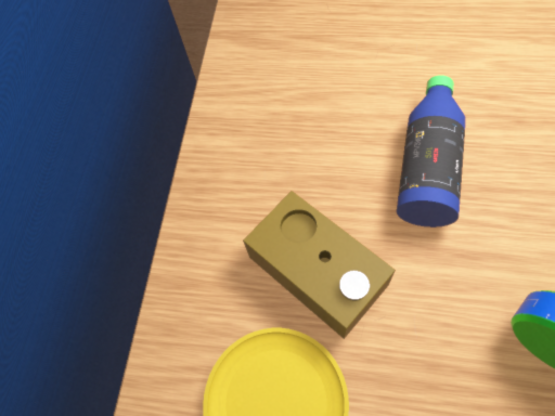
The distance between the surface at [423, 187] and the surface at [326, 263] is 4.7 in.
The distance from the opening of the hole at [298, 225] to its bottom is 0.4 in.
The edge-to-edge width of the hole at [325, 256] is 0.5 in.
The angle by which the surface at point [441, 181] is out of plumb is 78°.
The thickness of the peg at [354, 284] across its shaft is 1.0 in.
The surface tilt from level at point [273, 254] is 0°.
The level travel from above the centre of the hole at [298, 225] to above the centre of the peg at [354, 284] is 3.1 in.
